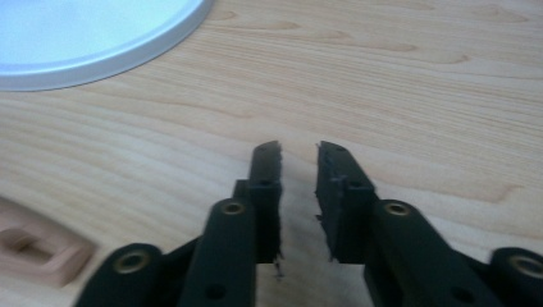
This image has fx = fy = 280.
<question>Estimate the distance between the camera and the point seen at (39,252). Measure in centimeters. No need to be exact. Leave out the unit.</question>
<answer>11</answer>
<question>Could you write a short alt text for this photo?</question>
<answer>A dark two-fingered gripper hovers over a light wood-grain surface, with a pale round-edged object and a pinkish-beige item partly in view.</answer>
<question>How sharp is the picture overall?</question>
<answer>Rather soft and slightly blurry.</answer>
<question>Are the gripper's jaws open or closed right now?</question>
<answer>They are slightly open, with a narrow gap between them.</answer>
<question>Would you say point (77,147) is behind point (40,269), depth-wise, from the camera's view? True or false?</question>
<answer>true</answer>
